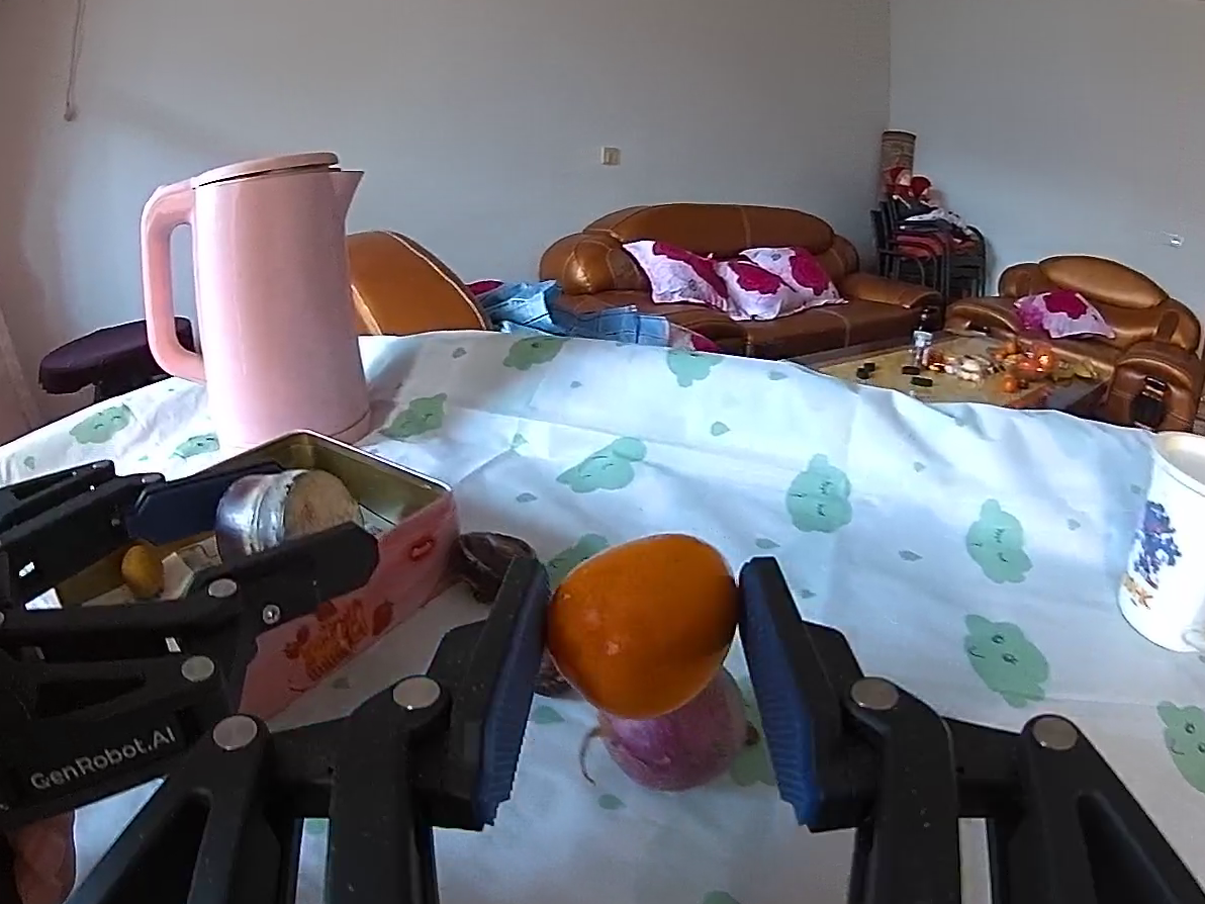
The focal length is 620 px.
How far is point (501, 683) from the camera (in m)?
0.080
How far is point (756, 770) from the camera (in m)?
0.197
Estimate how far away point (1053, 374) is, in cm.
175.7
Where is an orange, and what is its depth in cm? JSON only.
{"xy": [645, 619], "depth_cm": 10.8}
